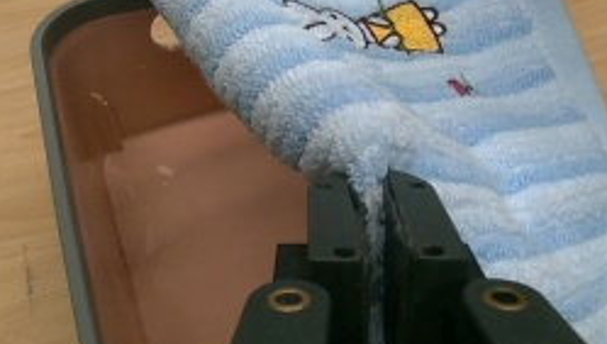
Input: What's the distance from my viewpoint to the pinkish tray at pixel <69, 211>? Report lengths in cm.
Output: 17.3
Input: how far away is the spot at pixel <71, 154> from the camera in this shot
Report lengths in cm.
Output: 20.6
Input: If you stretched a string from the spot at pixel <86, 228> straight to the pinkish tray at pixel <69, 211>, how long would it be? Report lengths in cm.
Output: 1.6
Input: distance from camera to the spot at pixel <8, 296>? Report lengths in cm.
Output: 24.7
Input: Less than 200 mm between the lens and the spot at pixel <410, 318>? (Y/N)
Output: Y
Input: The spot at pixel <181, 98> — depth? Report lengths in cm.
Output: 31.2
